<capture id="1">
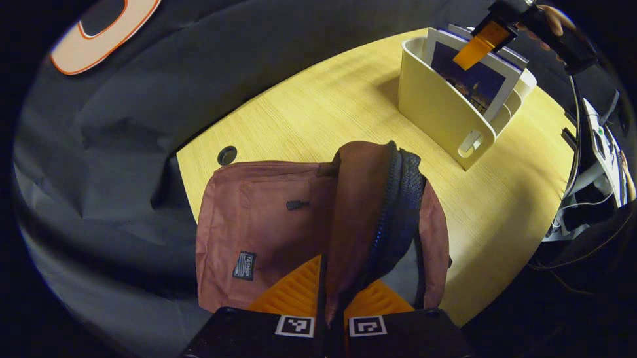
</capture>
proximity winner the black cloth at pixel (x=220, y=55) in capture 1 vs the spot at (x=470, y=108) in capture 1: spot at (x=470, y=108) in capture 1
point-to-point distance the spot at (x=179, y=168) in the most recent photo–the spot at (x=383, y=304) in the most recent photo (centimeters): 57.5
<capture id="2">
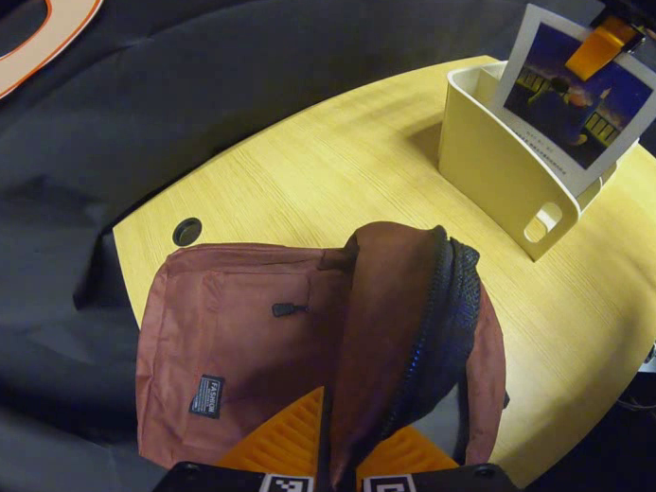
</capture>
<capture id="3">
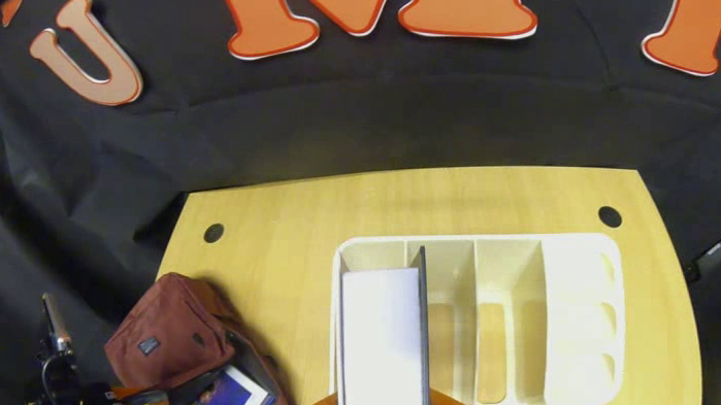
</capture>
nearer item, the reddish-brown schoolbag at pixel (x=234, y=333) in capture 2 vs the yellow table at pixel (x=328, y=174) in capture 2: reddish-brown schoolbag
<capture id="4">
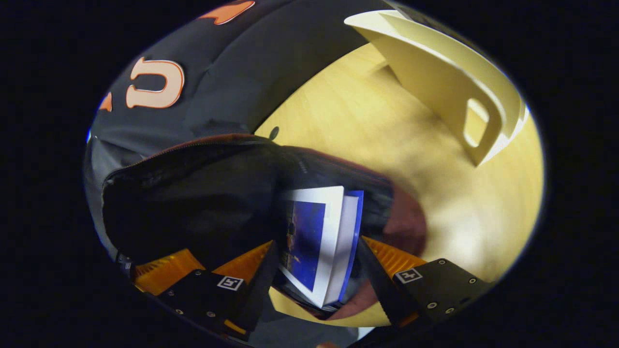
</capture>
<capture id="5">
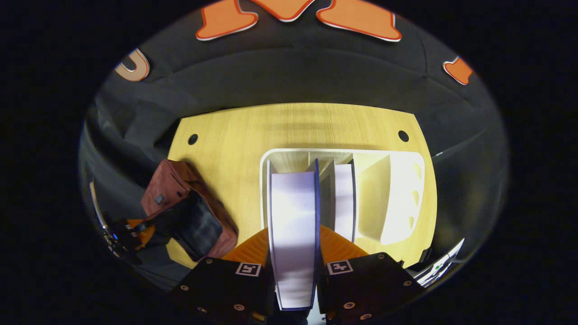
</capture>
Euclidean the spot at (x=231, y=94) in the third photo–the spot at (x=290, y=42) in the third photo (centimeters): 14.8
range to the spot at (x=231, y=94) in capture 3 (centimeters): 46.1
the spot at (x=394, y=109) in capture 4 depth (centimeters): 22.5
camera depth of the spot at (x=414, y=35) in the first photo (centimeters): 54.6
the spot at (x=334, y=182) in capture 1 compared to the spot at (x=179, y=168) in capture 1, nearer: spot at (x=334, y=182) in capture 1
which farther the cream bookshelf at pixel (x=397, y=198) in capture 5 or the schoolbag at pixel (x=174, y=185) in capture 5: schoolbag
